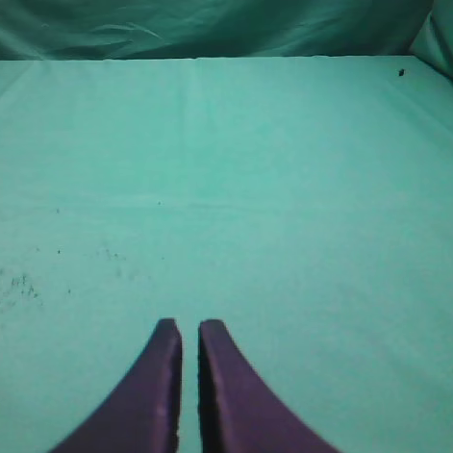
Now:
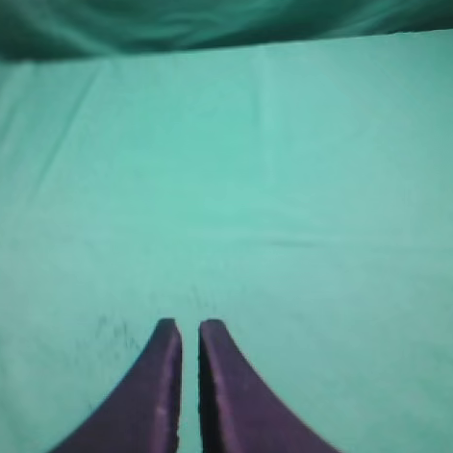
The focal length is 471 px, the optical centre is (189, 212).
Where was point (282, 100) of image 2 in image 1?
[207, 98]
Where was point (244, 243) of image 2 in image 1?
[160, 209]
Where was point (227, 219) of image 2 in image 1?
[145, 189]
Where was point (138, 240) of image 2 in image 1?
[49, 206]
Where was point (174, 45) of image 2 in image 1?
[107, 55]
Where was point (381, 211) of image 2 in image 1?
[294, 185]
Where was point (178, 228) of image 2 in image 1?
[93, 196]
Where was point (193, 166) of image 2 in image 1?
[115, 146]
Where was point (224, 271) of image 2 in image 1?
[137, 232]
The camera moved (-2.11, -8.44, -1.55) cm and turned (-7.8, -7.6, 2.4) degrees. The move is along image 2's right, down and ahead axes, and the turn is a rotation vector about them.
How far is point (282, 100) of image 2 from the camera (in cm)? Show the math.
In image 1: (207, 98)
Lens distortion: small
Corrected for the turn = (207, 98) rotated by (7.8, 7.6, -2.4) degrees = (266, 23)
Parallax in y = 23 − 100 = -77 px
Pixels from centre = 23 − 212 = -189 px
Depth = (focal length × move down − pixels from centre × move ahead) ÷ parallax = (471 × (-8.44) − (-189) × (-1.55)) ÷ (-77) = (-3975.24 − 292.95) ÷ (-77) = -4268.19 ÷ (-77) = 55.4 cm
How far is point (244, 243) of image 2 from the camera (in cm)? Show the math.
In image 1: (160, 209)
Lens distortion: small
Corrected for the turn = (160, 209) rotated by (7.8, 7.6, -2.4) degrees = (221, 144)
Parallax in y = 144 − 243 = -99 px
Pixels from centre = 144 − 212 = -68 px
Depth = (focal length × move down − pixels from centre × move ahead) ÷ parallax = (471 × (-8.44) − (-68) × (-1.55)) ÷ (-99) = (-3975.24 − 105.4) ÷ (-99) = -4080.64 ÷ (-99) = 41.2 cm
